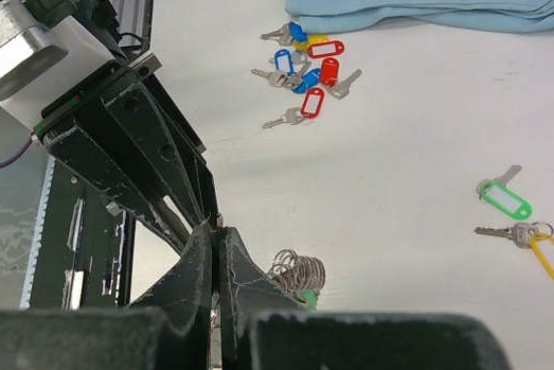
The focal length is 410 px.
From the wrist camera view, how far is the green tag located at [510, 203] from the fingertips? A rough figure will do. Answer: 38 centimeters
